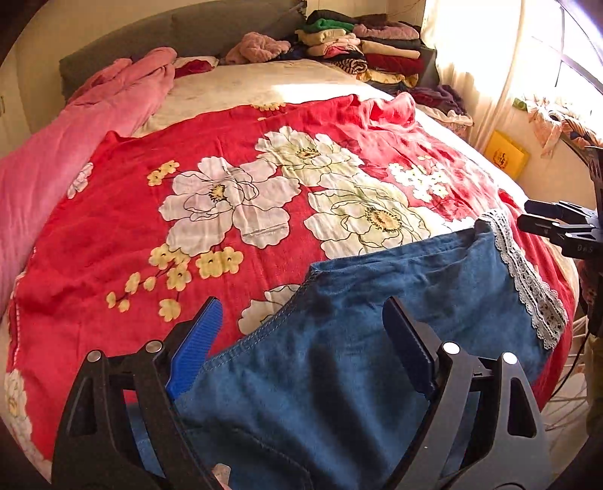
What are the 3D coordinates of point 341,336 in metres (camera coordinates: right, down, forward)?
(0.030, 0.070, 0.158)

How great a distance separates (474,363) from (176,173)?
0.326 m

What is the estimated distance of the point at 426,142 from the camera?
38.7 cm

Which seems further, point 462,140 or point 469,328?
point 462,140

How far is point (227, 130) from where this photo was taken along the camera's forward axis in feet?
1.121

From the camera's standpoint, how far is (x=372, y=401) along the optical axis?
0.419ft

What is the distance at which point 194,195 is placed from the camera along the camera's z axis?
25.0 centimetres

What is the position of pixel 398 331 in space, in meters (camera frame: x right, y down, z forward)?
(0.043, 0.040, 0.090)

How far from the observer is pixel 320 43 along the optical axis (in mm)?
1170

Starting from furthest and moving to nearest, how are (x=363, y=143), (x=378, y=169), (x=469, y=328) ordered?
(x=363, y=143) → (x=378, y=169) → (x=469, y=328)

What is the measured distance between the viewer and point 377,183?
0.298 metres

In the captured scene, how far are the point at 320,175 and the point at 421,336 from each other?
249mm

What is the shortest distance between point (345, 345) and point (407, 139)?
394 millimetres

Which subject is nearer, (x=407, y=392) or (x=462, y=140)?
(x=407, y=392)

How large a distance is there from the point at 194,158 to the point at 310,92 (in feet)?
1.787

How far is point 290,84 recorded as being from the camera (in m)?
0.708

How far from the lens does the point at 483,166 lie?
0.391 metres
